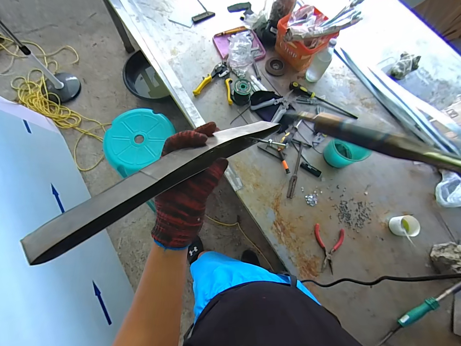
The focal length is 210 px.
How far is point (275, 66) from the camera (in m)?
0.901
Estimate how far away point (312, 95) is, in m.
0.846
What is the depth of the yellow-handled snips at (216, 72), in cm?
86.0
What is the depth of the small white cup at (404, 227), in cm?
71.8
